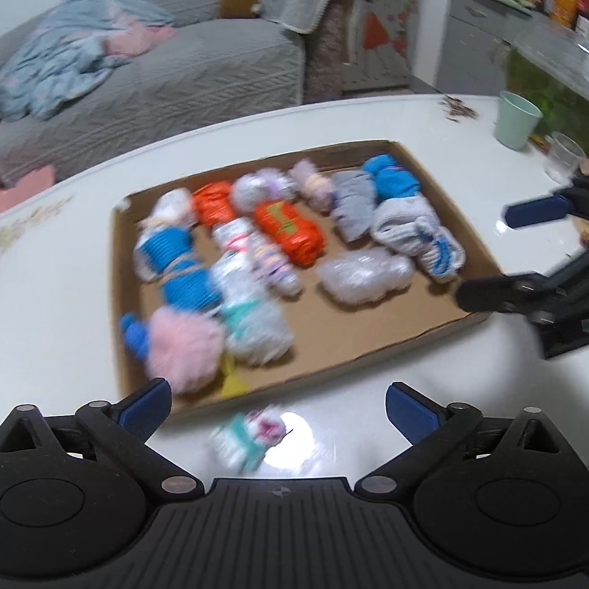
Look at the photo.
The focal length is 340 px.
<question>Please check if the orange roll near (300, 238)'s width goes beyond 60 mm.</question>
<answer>no</answer>
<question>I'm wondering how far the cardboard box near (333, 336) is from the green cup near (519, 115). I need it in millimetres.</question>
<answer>437 mm</answer>
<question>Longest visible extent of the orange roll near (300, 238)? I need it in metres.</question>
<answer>0.066 m</answer>
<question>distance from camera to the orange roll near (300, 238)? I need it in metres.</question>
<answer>0.272 m</answer>
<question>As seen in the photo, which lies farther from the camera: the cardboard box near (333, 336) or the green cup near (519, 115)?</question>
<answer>the green cup</answer>
